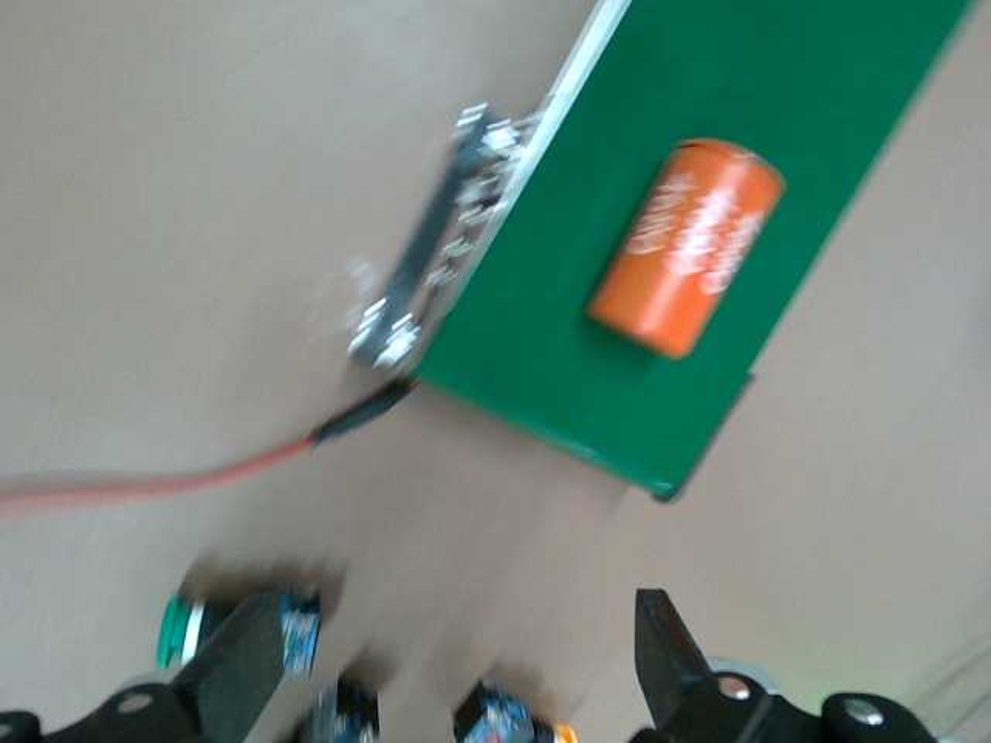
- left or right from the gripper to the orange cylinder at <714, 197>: right
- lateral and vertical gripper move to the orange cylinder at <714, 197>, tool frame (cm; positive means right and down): (9.9, -13.0)
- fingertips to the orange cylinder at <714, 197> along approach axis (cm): 9.6
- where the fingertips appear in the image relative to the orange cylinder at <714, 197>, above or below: below
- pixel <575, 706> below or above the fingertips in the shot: below
